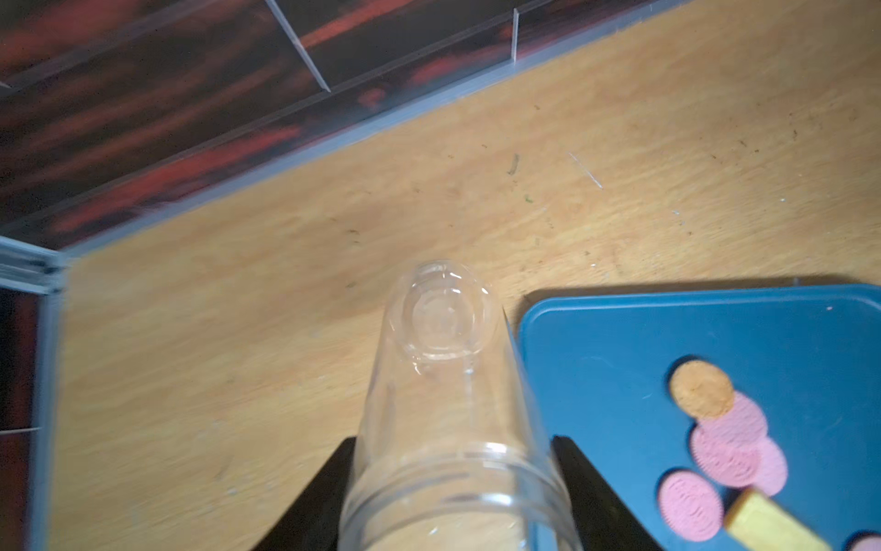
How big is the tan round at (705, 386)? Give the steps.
Physical size ≈ 4.4 cm
Edge pixels: (682, 410), (722, 370)
Size in the image = √((722 - 682)² + (410 - 370)²) = 57 px
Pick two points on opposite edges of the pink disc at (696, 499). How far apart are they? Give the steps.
Physical size ≈ 4.3 cm
Edge pixels: (668, 525), (712, 486)
Size in the image = √((712 - 668)² + (525 - 486)²) = 59 px
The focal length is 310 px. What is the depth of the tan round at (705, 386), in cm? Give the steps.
Distance from the camera = focal length × physical size / size in the image = 310 × 4.4 / 57 = 23.9 cm
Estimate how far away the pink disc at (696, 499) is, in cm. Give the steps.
Distance from the camera = focal length × physical size / size in the image = 310 × 4.3 / 59 = 22.6 cm
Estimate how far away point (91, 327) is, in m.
0.35
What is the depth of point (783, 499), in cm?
22.4
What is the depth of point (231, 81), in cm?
28.0
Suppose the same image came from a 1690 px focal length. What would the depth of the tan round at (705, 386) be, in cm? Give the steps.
Distance from the camera = focal length × physical size / size in the image = 1690 × 4.4 / 57 = 130.5 cm
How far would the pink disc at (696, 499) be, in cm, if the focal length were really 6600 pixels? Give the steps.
Distance from the camera = focal length × physical size / size in the image = 6600 × 4.3 / 59 = 481.0 cm
